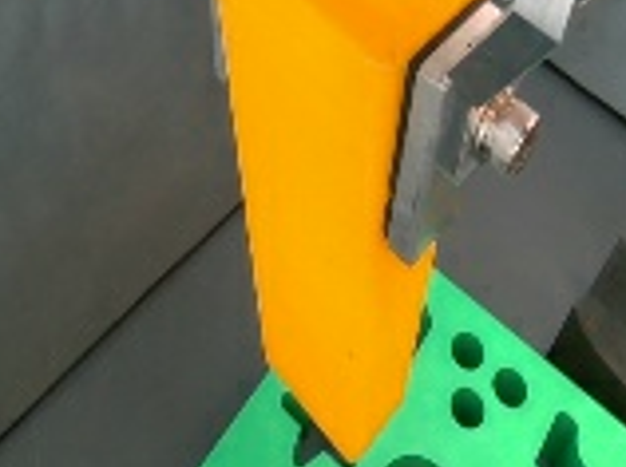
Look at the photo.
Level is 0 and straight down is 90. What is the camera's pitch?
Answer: 52 degrees
